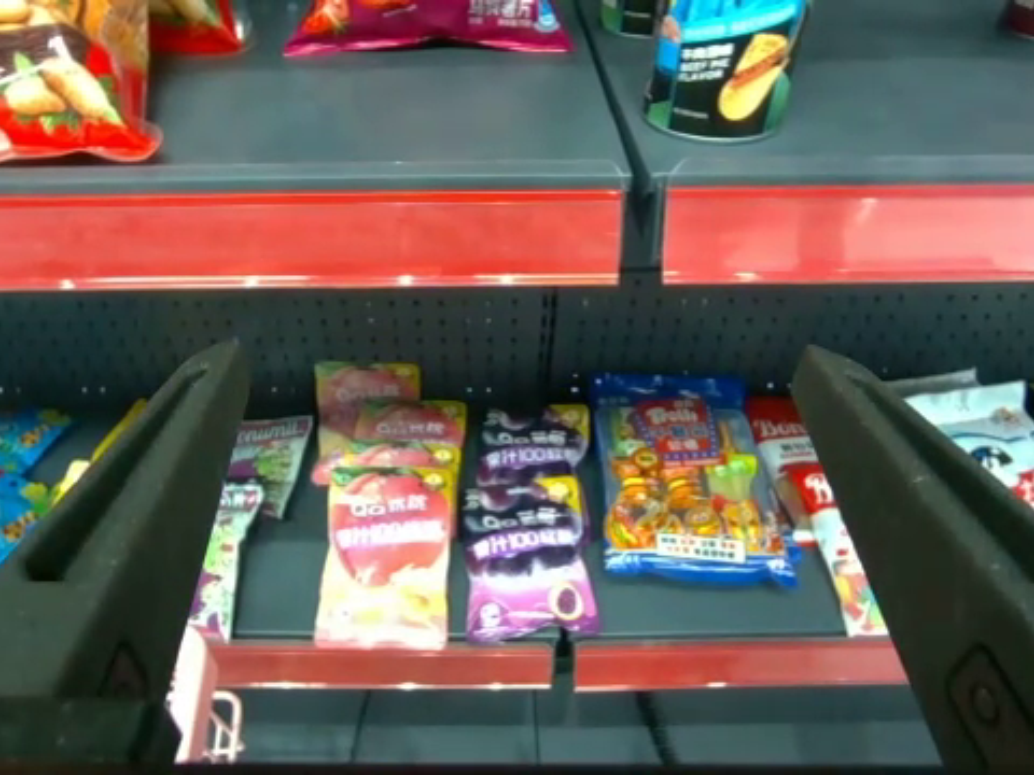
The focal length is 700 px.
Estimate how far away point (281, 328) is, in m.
0.721
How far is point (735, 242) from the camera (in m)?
0.289
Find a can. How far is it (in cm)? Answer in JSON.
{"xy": [724, 39], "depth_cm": 29.4}
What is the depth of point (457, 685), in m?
0.598
